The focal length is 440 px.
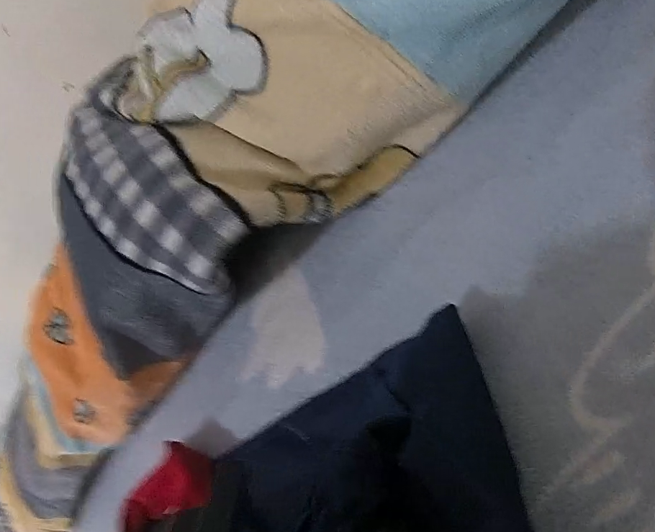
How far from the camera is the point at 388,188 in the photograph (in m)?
0.233

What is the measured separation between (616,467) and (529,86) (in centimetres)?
16.0

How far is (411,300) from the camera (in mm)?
196

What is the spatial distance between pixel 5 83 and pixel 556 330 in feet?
2.863

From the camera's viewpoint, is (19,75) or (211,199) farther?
(19,75)

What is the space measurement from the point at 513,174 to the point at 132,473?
17.65 inches

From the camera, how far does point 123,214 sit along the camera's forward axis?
22.6 centimetres

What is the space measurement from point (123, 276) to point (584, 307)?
0.786 feet

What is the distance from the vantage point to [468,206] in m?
0.187

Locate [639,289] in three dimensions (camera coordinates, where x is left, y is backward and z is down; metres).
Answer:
(-0.099, -0.115, 0.002)

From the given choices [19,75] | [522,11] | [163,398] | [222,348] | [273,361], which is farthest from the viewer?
[19,75]

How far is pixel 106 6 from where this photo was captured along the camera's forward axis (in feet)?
1.940

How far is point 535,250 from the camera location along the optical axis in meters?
0.153

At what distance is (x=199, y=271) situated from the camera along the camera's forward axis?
229mm

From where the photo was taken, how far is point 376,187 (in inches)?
9.23

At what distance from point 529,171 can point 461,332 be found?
7.2 cm

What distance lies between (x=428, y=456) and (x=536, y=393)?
4.3 centimetres

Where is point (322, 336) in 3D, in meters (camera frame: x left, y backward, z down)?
(0.003, -0.238, 0.038)

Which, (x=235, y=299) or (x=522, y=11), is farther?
(x=235, y=299)

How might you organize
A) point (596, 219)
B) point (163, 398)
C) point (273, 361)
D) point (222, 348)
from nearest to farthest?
point (596, 219), point (273, 361), point (222, 348), point (163, 398)

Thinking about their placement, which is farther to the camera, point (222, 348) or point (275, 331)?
point (222, 348)

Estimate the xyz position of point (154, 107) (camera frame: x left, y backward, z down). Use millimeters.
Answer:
(97, -233, -96)

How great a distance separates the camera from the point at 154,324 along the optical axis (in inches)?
11.34
